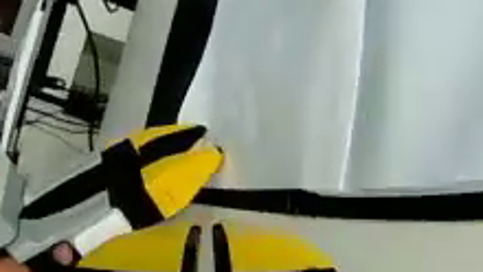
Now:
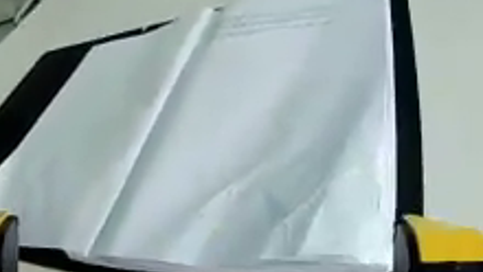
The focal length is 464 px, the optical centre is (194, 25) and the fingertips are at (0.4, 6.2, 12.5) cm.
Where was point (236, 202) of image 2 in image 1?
out of view
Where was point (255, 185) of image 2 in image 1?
out of view
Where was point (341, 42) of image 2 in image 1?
out of view
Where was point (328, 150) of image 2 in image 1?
out of view
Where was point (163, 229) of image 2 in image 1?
[471, 109]
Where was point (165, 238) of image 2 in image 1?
[482, 126]
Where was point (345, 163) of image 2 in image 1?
out of view
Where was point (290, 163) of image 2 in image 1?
out of view
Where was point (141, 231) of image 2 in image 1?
[430, 125]
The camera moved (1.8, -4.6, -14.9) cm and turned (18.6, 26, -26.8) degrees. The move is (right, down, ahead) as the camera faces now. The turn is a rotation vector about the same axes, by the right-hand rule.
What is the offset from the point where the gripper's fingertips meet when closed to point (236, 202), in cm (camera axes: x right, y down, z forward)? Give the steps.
Match in image 1: out of view, so can't triangulate
Depth: about 25.9 cm
Right of the camera: about 2.4 cm
Down from the camera: about 10.5 cm
From the fingertips = (right, down, depth) - fingertips = (2.4, 10.5, 25.9) - (0.4, 6.2, 12.5) = (2.0, 4.3, 13.4) cm
Between the fingers? no
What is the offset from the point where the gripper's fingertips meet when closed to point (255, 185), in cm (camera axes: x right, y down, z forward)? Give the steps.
Match in image 1: out of view, so can't triangulate
Depth: about 26.5 cm
Right of the camera: about 3.7 cm
Down from the camera: about 9.6 cm
From the fingertips = (right, down, depth) - fingertips = (3.7, 9.6, 26.5) - (0.4, 6.2, 12.5) = (3.3, 3.4, 14.0) cm
Between the fingers? no
